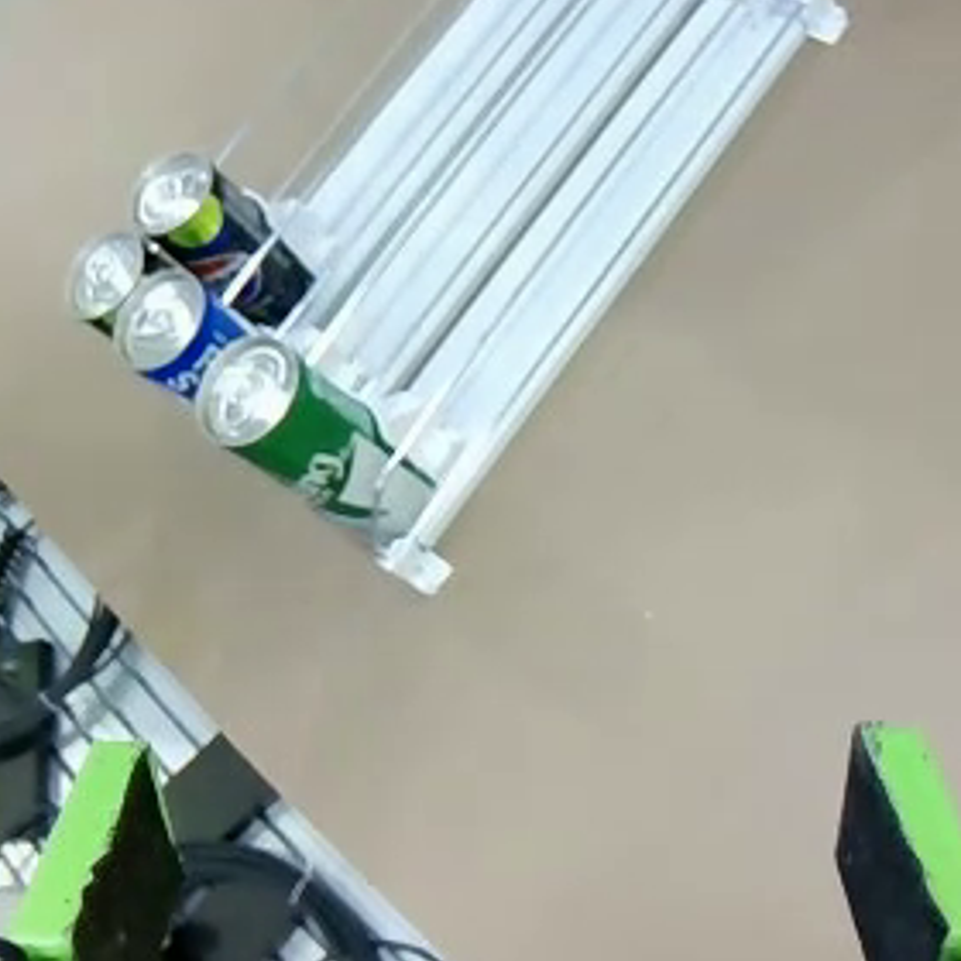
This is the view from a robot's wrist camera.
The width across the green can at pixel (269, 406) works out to 1.9 inches.
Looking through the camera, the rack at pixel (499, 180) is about 27.2 inches away.
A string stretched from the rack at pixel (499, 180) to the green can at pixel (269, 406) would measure 9.3 inches.
